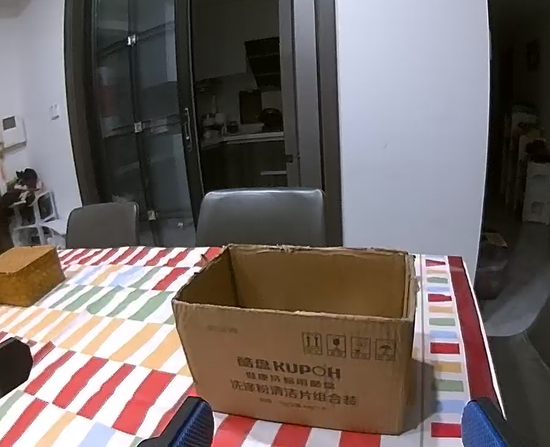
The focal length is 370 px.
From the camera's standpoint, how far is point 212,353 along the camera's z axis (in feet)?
1.178

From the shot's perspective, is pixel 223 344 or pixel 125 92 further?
pixel 125 92

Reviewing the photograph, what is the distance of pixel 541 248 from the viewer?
2460 mm

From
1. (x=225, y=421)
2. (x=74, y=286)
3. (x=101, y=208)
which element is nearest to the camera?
(x=225, y=421)

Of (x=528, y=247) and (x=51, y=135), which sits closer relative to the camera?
(x=51, y=135)

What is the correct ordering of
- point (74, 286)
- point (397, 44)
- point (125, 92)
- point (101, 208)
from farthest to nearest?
1. point (125, 92)
2. point (397, 44)
3. point (101, 208)
4. point (74, 286)

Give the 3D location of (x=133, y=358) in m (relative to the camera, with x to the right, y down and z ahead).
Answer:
(-0.224, 0.193, 0.520)

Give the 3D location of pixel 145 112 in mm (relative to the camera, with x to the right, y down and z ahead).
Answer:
(-712, -621, 1910)

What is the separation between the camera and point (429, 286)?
622mm

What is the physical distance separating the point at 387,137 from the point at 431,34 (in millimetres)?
469

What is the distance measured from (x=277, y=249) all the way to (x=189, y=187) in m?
1.546

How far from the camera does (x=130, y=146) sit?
2.015 m

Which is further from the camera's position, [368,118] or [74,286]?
[368,118]

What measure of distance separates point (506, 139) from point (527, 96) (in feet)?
1.884

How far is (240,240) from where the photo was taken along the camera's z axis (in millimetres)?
1003

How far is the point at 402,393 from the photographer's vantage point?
0.999 feet

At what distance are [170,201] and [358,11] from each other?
4.452 feet

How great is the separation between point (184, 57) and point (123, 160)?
2.306ft

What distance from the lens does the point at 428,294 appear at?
1.959 ft

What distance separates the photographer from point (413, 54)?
50.72 inches

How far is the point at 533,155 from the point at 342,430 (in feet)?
12.015

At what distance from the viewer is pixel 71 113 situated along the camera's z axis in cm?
195.2

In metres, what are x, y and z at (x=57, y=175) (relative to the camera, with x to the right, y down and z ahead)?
(-1.413, -0.368, 2.129)
